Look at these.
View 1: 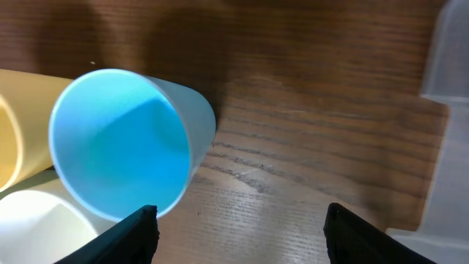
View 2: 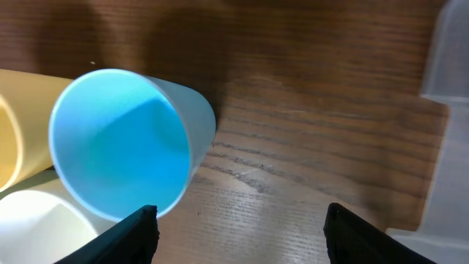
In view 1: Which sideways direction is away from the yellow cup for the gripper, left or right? Right.
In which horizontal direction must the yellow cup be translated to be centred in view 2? Right.
